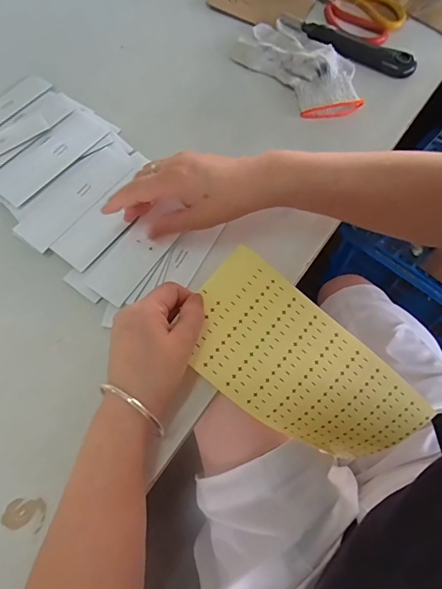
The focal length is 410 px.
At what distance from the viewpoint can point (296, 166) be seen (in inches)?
13.19

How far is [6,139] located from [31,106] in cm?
6.4

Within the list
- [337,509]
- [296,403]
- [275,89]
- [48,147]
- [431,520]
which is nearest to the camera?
[431,520]

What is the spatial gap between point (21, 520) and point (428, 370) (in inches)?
19.52

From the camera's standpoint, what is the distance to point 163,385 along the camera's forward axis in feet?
0.981

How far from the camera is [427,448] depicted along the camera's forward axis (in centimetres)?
48.1

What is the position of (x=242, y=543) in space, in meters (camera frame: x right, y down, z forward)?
(0.019, 0.228, 0.371)

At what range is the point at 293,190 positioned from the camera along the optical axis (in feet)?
1.122

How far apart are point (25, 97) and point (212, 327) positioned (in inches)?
15.15

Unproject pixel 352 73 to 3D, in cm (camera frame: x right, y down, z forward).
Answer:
(16.1, -27.0, 49.5)

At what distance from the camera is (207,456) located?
0.391 metres

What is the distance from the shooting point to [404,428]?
1.276ft

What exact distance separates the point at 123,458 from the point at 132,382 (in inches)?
2.07

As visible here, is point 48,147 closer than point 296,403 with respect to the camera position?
No

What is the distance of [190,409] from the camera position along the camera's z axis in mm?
349

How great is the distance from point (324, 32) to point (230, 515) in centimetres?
57.0

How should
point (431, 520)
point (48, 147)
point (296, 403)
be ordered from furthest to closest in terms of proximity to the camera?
point (48, 147)
point (296, 403)
point (431, 520)

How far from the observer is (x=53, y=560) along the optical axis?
259 mm

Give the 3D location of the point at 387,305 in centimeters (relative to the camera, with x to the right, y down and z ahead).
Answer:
(25.2, 1.7, 61.6)

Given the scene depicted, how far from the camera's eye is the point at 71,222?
41.5 centimetres

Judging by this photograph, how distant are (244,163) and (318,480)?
1.004 feet

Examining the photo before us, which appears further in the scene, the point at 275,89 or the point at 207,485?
the point at 275,89

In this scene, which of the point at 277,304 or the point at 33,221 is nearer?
the point at 277,304
